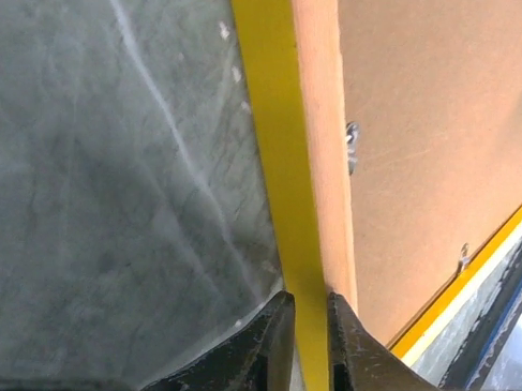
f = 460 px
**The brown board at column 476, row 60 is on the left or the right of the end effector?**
Right, no doubt.

